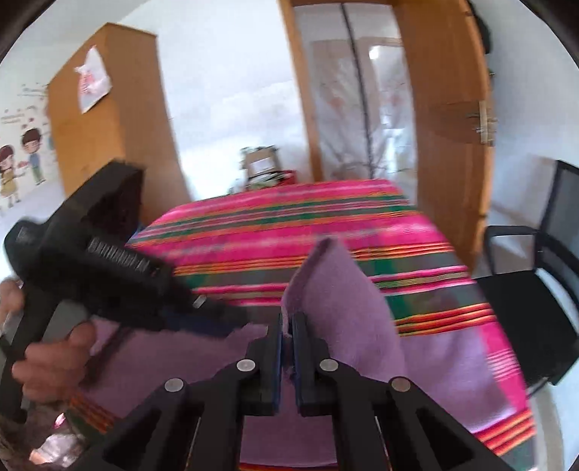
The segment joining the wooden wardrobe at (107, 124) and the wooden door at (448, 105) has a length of 1837 millimeters.
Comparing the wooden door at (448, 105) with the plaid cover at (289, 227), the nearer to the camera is the plaid cover.
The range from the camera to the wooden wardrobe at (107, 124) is 917 millimeters.
